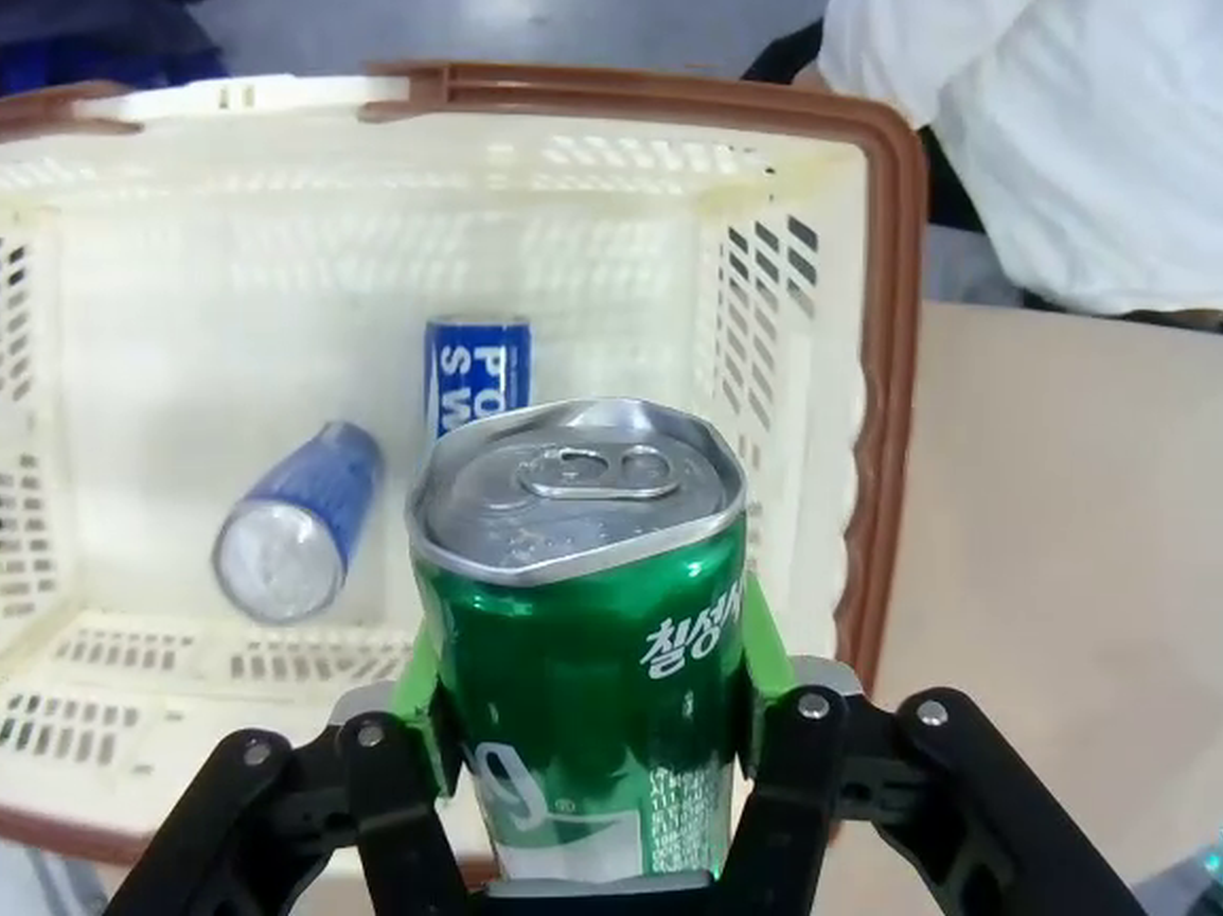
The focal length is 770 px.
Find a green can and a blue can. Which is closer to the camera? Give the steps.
Green can: at (583, 649), depth ≈ 10.3 cm
Blue can: at (477, 378), depth ≈ 35.2 cm
Compare the depths: 10.3 < 35.2
Closer: green can
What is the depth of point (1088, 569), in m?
0.462
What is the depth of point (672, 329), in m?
0.399
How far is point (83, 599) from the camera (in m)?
0.396
